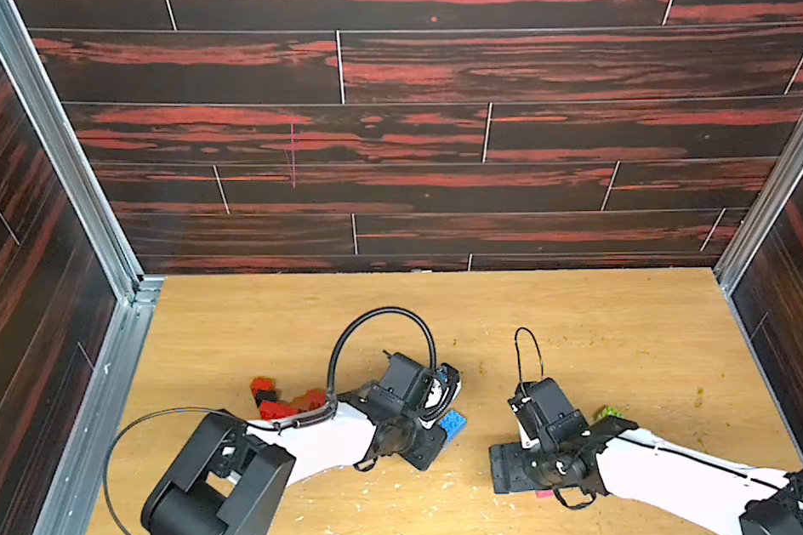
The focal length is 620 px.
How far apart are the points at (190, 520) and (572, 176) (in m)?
0.84
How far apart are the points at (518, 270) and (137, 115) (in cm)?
71.5
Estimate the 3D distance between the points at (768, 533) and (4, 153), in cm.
102.0
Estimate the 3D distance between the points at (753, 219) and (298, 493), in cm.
92.0
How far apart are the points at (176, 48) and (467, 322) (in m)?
0.65
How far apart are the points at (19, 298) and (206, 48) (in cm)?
45.2
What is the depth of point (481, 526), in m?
0.92
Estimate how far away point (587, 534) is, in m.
0.91
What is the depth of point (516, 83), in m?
0.93
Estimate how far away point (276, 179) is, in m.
1.06
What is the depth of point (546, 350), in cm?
112.0
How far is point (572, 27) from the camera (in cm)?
87.1
